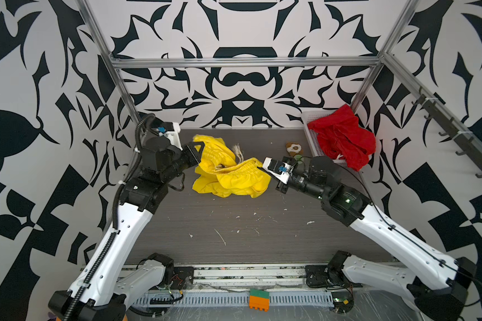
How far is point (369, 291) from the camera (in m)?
0.726
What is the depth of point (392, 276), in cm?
52.0
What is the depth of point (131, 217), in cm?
44.0
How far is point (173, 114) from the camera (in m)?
1.204
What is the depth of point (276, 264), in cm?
78.7
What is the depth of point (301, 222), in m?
0.887
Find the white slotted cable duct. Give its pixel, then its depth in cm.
(235, 298), 71.9 cm
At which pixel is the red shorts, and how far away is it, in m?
(340, 133), 1.072 m
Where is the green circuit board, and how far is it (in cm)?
(342, 300), 72.1 cm
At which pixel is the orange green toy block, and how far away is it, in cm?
(259, 299), 70.1 cm
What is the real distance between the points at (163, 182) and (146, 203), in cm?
6.6
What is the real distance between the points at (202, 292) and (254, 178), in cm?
43.3
